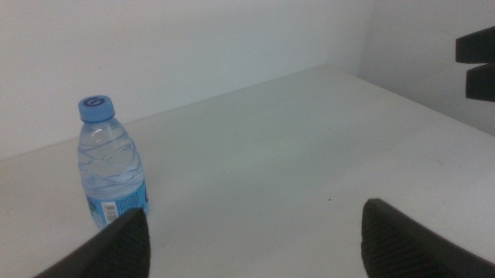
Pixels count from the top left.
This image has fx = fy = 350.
Q: Question for the scene: gripper goes 41 cm ahead in its facing direction — is the bottle seen at (x=110, y=166) still beyond it? Format: JSON
A: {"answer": false}
Q: Sideways, where's the blue cap seen at (x=97, y=111) compared to the fingertips in centimetres? Format: JSON Use signs: + is right.
A: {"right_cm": -15}
Q: How much approach distance remains between the fingertips and the blue cap seen at (x=97, y=111) in centimetres? Format: JSON
A: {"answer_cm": 24}
